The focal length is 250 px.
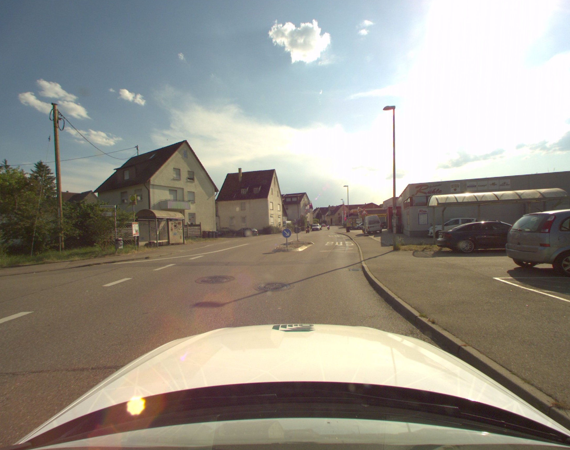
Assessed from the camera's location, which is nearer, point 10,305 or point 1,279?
point 10,305

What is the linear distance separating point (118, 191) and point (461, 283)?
35731 millimetres

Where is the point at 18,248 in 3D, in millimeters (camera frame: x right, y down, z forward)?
(-16309, 1413, 15756)

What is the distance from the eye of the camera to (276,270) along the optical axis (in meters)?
9.19

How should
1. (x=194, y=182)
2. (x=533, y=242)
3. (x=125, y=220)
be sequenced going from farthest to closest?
(x=194, y=182) > (x=125, y=220) > (x=533, y=242)

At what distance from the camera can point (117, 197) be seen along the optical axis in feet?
103

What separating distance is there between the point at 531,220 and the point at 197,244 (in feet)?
71.1

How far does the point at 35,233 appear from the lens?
14.3 m

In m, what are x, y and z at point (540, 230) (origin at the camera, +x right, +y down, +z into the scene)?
(6.33, 0.14, 6.12)

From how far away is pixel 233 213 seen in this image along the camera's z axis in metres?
48.5

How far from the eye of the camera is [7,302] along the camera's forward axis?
5.85 m

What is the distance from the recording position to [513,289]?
5.07 m

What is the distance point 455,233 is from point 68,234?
842 inches

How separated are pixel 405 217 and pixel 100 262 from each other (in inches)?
1046

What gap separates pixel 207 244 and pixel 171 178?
41.7 feet

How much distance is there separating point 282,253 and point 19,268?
1182 centimetres

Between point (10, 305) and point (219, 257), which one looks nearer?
point (10, 305)

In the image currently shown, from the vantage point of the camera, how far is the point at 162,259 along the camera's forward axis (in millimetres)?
12771

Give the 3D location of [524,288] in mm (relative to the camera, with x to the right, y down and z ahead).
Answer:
(4894, 1287, 5050)

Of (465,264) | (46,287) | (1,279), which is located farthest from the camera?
(1,279)

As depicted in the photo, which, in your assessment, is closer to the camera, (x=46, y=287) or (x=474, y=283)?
(x=474, y=283)

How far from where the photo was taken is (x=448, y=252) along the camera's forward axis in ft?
39.3

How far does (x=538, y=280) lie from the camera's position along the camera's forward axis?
5576 millimetres
